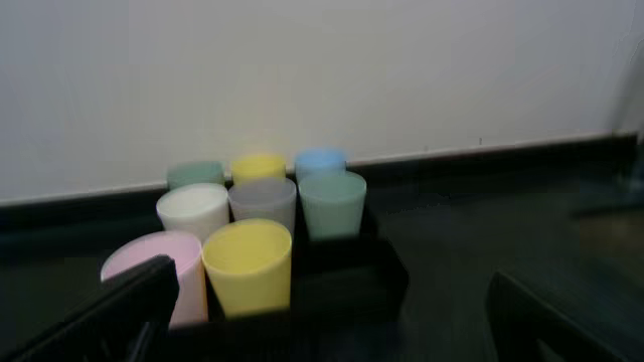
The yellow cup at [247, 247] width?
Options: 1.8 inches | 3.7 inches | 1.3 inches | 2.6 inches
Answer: 2.6 inches
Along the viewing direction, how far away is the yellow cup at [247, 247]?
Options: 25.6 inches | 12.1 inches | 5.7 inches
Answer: 12.1 inches
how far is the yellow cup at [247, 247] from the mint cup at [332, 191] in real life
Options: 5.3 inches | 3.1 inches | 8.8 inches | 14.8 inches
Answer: 5.3 inches
